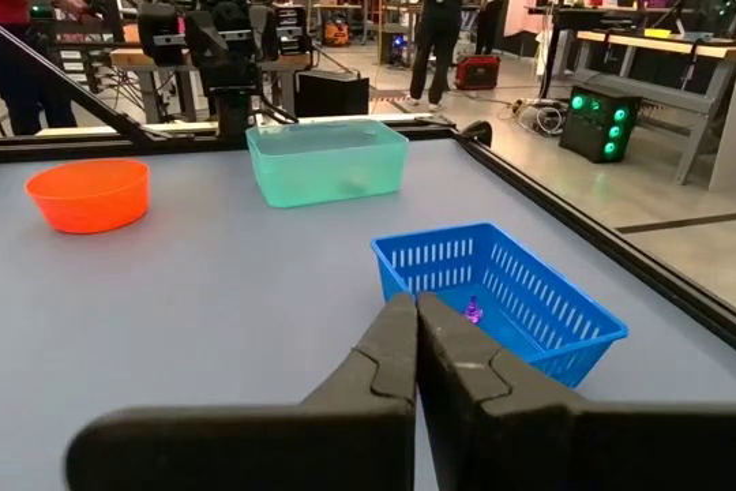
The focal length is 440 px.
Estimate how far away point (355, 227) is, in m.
0.461
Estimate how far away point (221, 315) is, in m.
0.333
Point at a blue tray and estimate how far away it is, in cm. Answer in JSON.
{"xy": [500, 295], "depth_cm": 35.2}
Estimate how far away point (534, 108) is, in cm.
333.5
